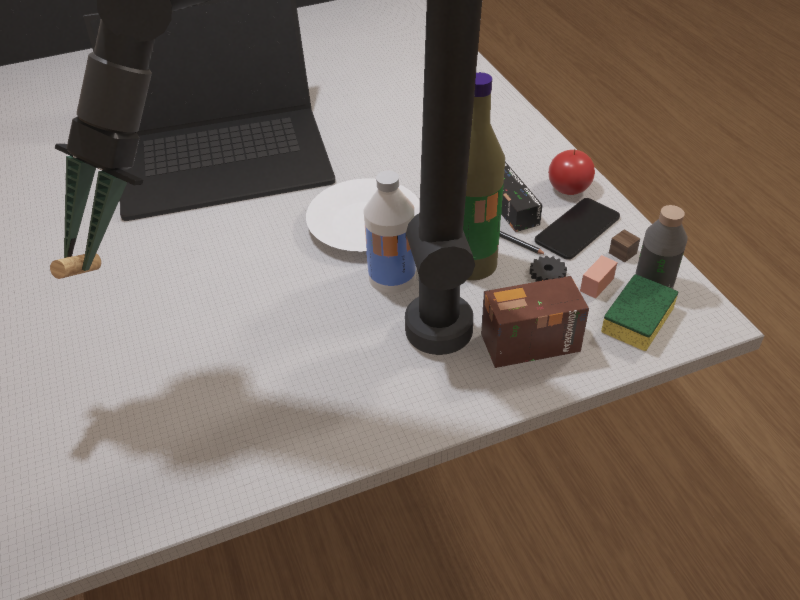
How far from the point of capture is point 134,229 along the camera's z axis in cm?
125.7

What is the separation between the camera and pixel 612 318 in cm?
104.4

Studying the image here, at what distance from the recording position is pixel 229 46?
4.554 ft

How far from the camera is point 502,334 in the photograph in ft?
3.243

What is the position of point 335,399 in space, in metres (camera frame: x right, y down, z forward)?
(-0.081, 0.125, 1.003)

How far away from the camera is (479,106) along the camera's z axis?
978mm

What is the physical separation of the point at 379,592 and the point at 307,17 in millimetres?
1224

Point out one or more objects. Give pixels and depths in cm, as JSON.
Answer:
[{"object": "block", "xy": [598, 276], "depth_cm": 110.3}, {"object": "box", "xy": [533, 321], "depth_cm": 98.4}]

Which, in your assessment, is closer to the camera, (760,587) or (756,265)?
(760,587)

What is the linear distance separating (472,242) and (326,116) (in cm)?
51.8

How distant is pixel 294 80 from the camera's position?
1.446m

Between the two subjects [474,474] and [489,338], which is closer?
[489,338]

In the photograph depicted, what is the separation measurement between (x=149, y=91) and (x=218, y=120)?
5.02 inches

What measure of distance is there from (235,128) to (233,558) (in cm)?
81.7

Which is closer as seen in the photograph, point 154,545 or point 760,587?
point 154,545

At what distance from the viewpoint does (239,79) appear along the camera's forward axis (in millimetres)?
1421

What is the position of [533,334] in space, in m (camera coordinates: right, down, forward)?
(0.168, 0.043, 1.002)

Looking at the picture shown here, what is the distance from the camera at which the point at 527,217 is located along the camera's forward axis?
1.213m
